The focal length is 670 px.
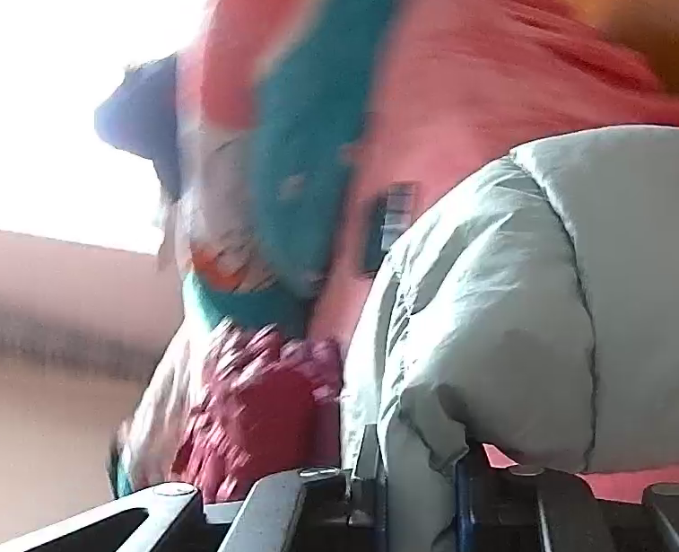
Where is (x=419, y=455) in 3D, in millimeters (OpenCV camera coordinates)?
(13, 31, 111)

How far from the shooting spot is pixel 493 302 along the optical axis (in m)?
0.115

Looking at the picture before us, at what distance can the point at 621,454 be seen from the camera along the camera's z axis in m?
0.113

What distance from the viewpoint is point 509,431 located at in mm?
113

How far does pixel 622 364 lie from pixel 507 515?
0.121 feet

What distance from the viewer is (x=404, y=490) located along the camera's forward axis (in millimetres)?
110

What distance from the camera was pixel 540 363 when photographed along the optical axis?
0.365 ft

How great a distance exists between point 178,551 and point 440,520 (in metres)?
0.049

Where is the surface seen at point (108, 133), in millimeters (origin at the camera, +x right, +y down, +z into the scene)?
(-368, -225, 979)

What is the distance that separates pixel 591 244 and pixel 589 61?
684 mm

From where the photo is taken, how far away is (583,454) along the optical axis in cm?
11.5

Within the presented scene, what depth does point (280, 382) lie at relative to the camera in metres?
0.440

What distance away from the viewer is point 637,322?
11.1cm

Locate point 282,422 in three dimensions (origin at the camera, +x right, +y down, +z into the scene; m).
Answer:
(-0.038, 0.093, 0.419)

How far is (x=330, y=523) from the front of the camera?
0.312 feet
